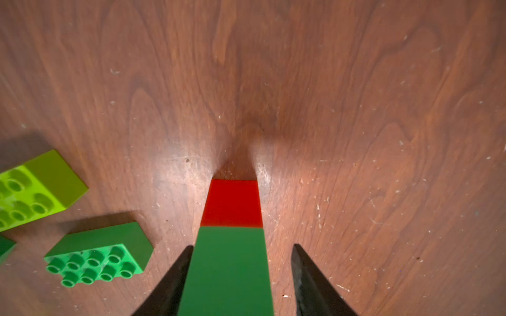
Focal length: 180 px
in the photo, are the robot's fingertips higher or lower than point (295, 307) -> higher
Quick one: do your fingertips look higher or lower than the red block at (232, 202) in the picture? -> lower
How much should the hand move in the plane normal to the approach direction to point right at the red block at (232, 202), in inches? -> left: 0.3, then up: 0.8
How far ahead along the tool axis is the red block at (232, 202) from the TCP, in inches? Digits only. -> 0.6
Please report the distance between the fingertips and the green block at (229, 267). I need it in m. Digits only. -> 0.028
